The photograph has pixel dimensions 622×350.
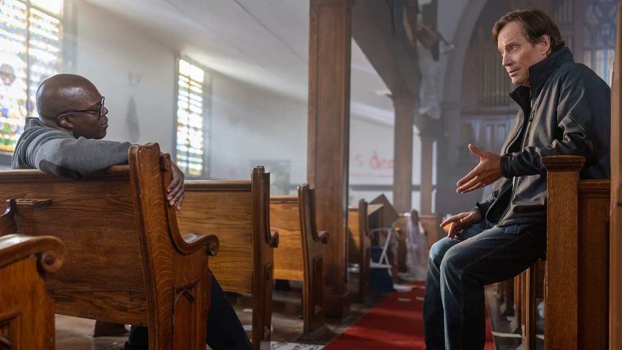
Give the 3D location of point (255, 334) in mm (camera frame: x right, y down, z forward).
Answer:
(-234, 671, 2496)

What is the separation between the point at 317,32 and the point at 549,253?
2.68 m

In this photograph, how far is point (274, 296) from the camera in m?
4.38

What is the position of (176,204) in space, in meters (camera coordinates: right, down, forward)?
(-0.38, 0.08, 1.64)

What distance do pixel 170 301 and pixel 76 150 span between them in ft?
1.56

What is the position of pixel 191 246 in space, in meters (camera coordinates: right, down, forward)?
(-0.34, 0.20, 1.69)

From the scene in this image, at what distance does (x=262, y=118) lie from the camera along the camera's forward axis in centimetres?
1476

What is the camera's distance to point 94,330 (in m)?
2.95

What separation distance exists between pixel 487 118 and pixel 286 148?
5421mm

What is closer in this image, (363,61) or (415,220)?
(415,220)

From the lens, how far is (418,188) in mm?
13271

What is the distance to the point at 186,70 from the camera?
38.3 ft

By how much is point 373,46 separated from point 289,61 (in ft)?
12.6

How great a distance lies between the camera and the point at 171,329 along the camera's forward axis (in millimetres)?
1609

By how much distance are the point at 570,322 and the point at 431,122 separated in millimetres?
9292

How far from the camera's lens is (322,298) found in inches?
135

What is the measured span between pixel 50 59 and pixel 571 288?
7.52 metres

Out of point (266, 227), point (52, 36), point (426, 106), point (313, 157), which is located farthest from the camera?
point (426, 106)

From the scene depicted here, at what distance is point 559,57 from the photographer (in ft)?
6.16

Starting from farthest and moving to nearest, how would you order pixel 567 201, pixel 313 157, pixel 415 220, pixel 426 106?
pixel 426 106
pixel 415 220
pixel 313 157
pixel 567 201

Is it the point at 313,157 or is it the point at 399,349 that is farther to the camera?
the point at 313,157

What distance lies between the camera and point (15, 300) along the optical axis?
1047mm
